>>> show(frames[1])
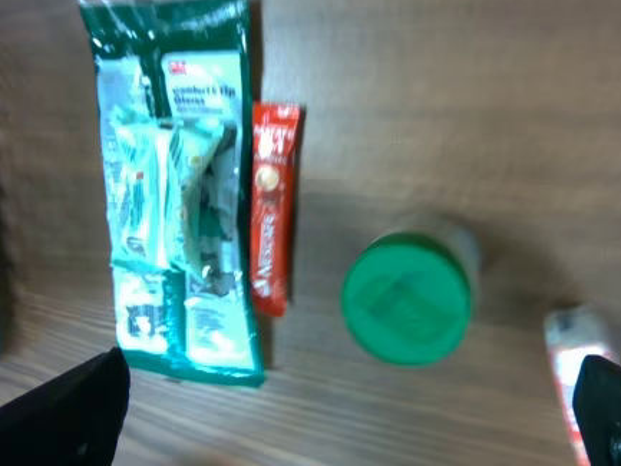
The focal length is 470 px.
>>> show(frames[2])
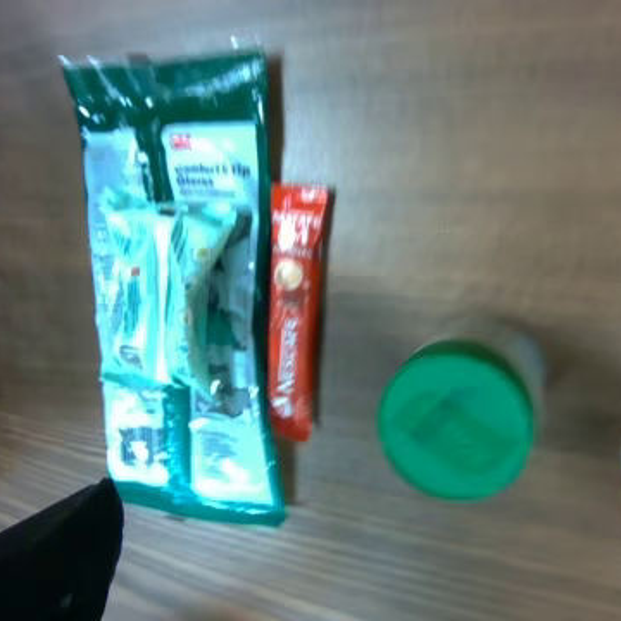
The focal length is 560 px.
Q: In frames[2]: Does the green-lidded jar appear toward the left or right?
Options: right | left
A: right
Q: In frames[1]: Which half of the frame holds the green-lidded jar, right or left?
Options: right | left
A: right
